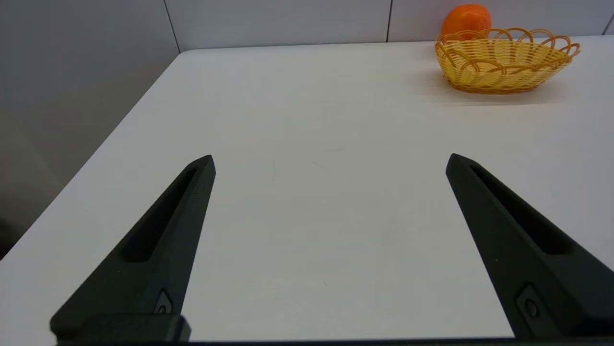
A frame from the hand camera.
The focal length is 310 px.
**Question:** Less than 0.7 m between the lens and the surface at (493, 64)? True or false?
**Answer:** True.

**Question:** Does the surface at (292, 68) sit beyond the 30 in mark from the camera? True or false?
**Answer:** False.

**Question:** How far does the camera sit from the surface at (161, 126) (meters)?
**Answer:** 0.386 m.

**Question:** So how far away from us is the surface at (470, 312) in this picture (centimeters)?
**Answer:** 19.7 cm.

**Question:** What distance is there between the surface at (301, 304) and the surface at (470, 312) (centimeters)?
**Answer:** 11.0 cm.

